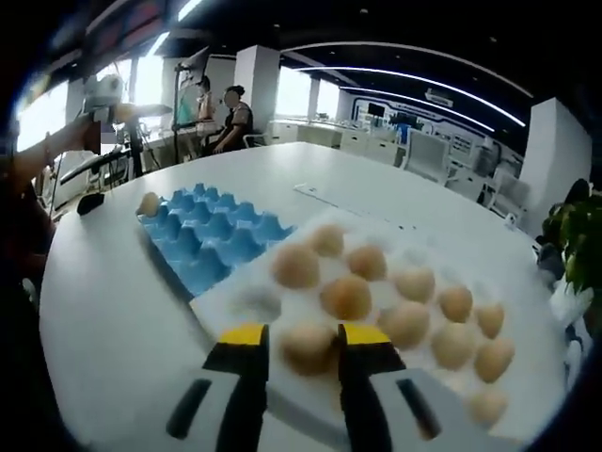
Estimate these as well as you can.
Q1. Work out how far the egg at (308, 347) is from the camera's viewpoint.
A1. 11.0 cm

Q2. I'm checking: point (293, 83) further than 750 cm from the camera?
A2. nope

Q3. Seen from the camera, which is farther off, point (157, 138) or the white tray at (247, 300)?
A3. point (157, 138)

